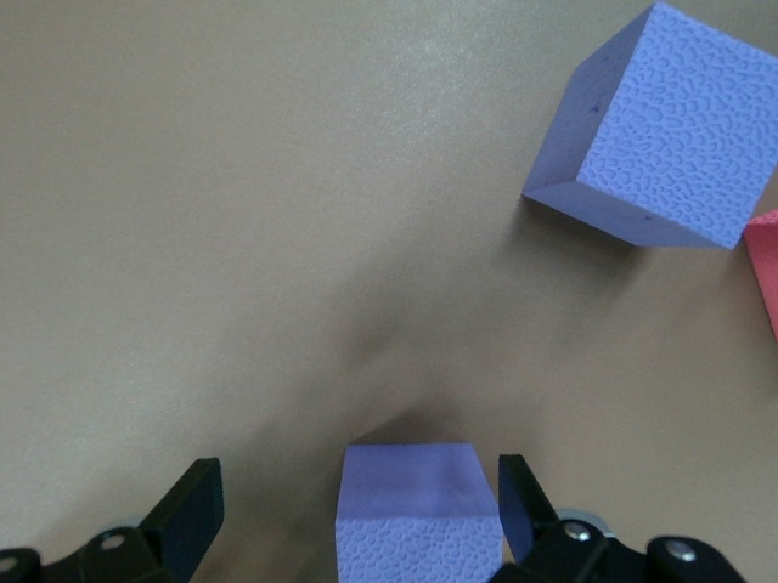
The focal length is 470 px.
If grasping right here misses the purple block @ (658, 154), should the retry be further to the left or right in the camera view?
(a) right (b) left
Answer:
a
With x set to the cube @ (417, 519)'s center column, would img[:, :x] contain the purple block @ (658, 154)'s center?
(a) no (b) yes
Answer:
a
